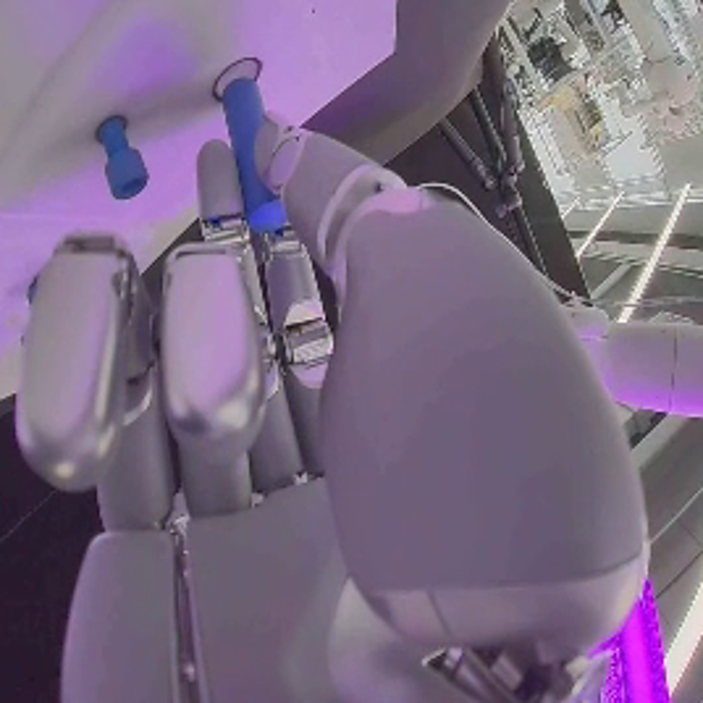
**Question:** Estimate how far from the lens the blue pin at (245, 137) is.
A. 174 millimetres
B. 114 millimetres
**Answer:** B

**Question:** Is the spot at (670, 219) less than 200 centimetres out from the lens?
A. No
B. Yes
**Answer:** A

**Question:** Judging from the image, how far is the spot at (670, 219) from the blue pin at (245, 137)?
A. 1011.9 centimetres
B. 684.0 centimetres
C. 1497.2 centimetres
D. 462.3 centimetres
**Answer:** D

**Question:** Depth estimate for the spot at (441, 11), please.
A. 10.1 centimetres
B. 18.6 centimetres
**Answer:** B

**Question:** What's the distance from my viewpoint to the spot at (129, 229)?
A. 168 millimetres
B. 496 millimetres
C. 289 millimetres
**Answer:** A

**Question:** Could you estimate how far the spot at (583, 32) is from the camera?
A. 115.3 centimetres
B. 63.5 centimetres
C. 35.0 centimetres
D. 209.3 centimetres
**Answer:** D

